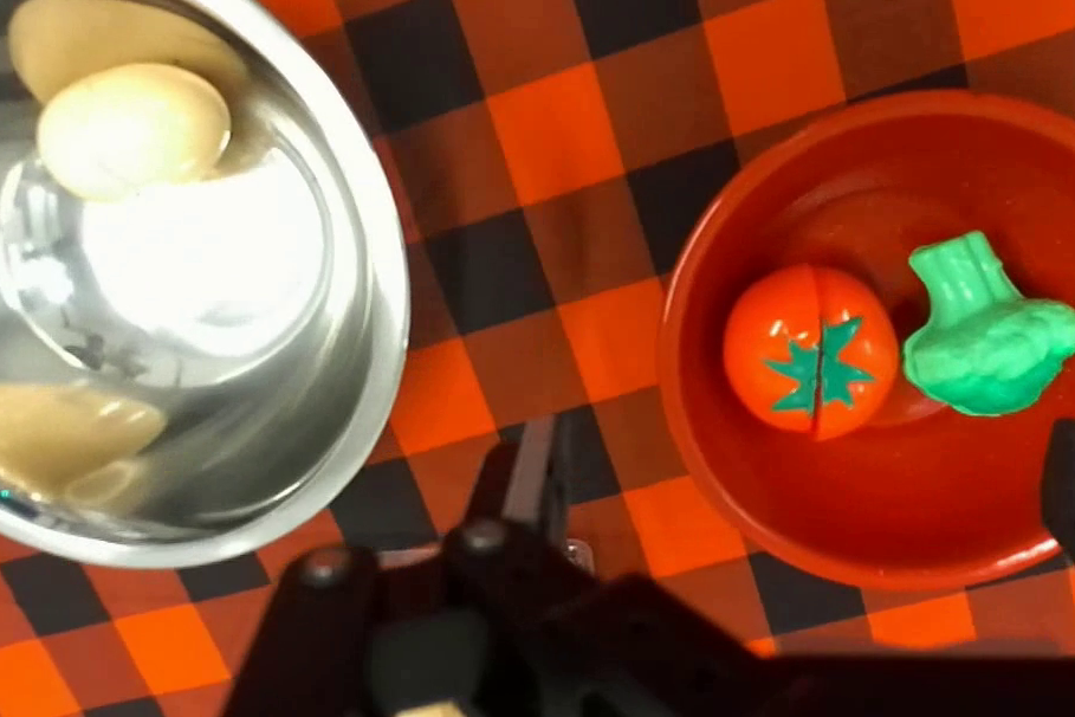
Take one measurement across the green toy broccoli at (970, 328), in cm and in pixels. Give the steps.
Actual size ~ 4.9 cm
Opposite edges: (926, 291), (1045, 390)
Size in the image = sqrt((1045 - 926)**2 + (390 - 291)**2) = 155 px
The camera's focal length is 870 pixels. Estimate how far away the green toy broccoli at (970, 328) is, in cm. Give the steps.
Distance = focal length * actual size / size in the image = 870 * 4.9 / 155 = 27.5 cm
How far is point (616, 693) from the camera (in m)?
0.087
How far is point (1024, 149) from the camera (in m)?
0.264
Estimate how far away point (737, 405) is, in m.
0.313
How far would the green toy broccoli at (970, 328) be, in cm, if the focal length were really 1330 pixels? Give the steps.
Distance = focal length * actual size / size in the image = 1330 * 4.9 / 155 = 42.0 cm
